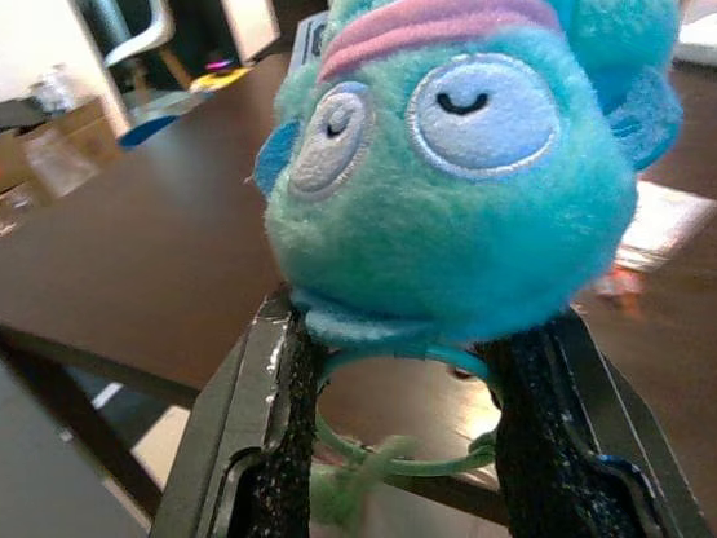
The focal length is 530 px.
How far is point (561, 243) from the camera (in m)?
0.07
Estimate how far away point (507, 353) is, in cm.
8.2
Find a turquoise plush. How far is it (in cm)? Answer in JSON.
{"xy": [447, 166], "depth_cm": 7.3}
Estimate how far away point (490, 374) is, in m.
0.09
